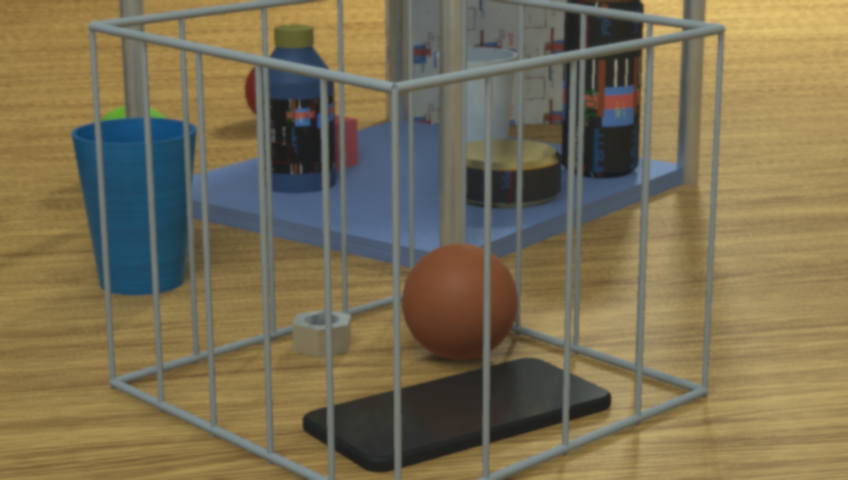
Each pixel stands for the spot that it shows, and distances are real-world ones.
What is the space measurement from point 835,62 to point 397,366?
1262mm

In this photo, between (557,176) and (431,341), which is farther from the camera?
(557,176)

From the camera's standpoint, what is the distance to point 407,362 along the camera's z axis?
3.141ft

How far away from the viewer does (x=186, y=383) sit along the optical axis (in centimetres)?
92.7

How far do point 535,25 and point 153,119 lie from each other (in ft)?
1.73

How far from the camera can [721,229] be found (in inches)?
48.10

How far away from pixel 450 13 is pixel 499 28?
48.5 cm

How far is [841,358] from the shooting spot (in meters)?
0.96

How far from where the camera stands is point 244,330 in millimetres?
1011

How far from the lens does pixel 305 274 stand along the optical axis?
3.673 feet

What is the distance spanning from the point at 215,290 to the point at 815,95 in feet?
2.72

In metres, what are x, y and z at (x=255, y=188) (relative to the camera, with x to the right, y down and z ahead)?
(-0.130, -0.040, 1.285)

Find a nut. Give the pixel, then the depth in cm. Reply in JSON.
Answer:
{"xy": [314, 333], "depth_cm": 96.2}

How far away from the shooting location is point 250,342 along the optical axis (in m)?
0.98

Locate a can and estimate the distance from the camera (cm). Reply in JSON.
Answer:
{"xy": [504, 173], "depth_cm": 121.3}

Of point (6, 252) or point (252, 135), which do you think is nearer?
point (6, 252)

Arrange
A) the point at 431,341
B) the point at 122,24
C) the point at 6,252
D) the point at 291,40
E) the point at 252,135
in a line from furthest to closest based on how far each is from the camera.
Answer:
the point at 252,135
the point at 291,40
the point at 6,252
the point at 431,341
the point at 122,24

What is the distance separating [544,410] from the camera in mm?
865

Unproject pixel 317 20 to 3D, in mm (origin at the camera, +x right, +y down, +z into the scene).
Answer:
(-139, -287, 2182)
